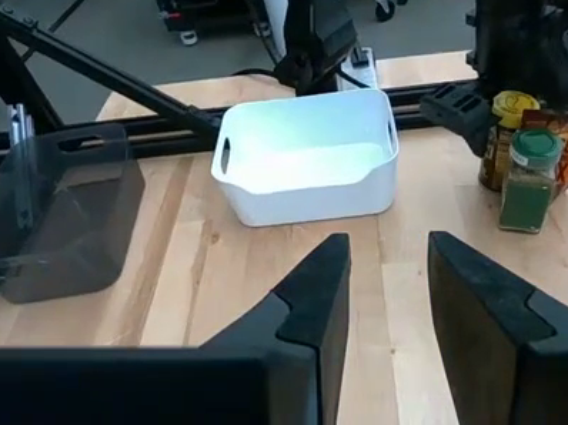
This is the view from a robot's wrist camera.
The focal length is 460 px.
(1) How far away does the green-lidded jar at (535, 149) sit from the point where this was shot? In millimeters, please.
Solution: 415 mm or so.
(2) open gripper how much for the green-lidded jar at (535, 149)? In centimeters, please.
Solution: roughly 4.5 cm
